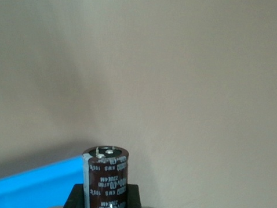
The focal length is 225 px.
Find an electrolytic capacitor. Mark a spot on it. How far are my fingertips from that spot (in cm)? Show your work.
Where the fingertips would meet: pixel (105, 205), depth: about 16.4 cm
Electrolytic capacitor: pixel (105, 184), depth: about 14.0 cm
Forward = object depth - fingertip depth = 14.0 - 16.4 = -2.4 cm
Right of the fingertips: about 0.1 cm
Down from the fingertips: about -2.3 cm
Straight-line distance = sqrt(forward^2 + right^2 + down^2) = sqrt((-2.4)^2 + 0.1^2 + (-2.3)^2) = 3.3 cm
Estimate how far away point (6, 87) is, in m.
0.246
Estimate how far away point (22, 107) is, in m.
0.252
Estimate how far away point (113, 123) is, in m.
0.264
